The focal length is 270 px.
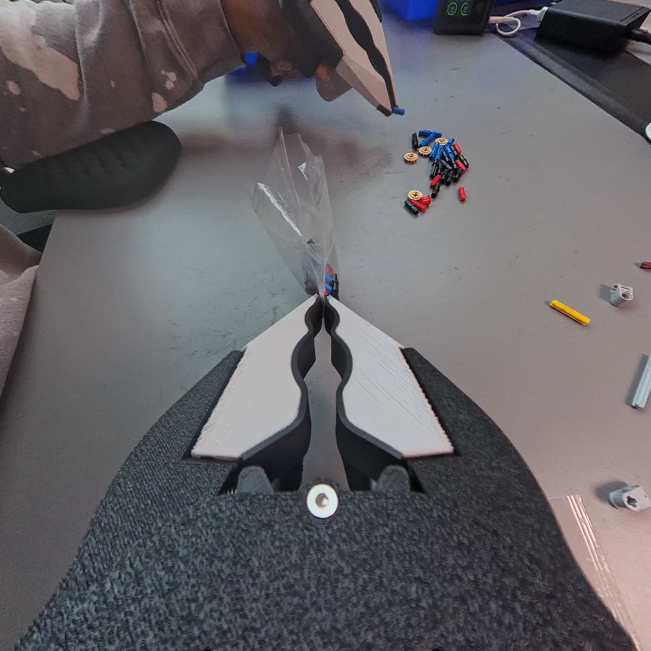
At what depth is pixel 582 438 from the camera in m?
0.15

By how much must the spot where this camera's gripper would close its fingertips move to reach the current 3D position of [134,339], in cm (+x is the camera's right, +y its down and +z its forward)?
(-13.7, 2.5, 4.3)

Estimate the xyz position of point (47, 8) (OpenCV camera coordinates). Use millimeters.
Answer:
(-231, -264, 227)

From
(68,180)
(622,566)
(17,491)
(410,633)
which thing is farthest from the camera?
(68,180)

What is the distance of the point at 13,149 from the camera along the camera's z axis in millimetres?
256

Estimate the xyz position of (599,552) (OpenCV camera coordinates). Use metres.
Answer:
(0.128, 0.106, 0.128)

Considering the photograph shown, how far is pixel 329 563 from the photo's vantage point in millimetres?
44

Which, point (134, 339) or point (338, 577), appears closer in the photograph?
point (338, 577)

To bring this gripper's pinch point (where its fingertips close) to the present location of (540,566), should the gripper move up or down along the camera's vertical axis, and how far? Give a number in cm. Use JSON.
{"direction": "down", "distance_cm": 5.6}

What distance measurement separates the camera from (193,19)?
239 millimetres

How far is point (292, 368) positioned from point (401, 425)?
3.7cm

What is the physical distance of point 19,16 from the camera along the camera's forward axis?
223 mm

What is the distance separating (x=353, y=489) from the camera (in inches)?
5.72

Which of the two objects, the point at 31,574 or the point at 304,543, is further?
the point at 31,574

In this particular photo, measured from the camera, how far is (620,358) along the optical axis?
169mm

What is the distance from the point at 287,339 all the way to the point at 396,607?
75mm

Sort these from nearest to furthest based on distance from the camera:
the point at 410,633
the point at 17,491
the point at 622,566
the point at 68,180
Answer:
1. the point at 410,633
2. the point at 622,566
3. the point at 17,491
4. the point at 68,180

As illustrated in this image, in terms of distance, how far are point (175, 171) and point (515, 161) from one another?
1.126 ft

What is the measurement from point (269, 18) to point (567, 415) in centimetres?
38.2

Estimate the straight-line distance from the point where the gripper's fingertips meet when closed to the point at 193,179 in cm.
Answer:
23.0

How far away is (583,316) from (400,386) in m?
0.18

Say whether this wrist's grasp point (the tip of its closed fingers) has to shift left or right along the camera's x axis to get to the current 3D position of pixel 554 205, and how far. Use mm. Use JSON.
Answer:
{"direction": "right", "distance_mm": 196}

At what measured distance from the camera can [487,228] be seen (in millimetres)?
226

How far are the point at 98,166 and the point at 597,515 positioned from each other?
44.9cm

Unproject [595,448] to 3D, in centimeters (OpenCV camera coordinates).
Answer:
(14.6, 6.6, 14.8)

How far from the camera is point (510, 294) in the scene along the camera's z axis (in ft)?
0.64
